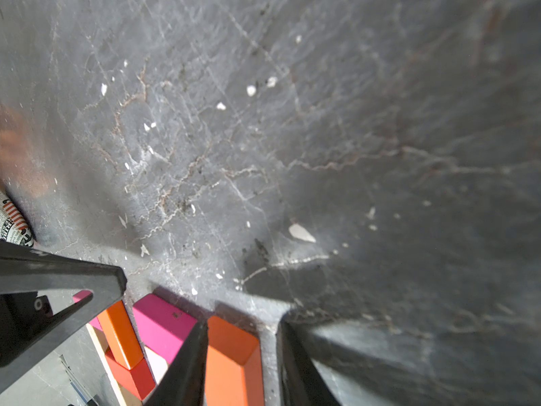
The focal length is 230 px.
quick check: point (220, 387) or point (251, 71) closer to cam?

point (251, 71)

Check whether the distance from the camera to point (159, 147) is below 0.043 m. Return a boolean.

false

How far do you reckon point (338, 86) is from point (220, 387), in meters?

0.129 m

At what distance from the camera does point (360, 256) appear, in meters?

0.076 m

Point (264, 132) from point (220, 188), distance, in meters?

0.030 m

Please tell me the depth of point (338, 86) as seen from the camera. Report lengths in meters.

0.065 m

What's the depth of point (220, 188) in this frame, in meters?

0.095 m

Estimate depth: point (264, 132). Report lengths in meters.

0.079 m

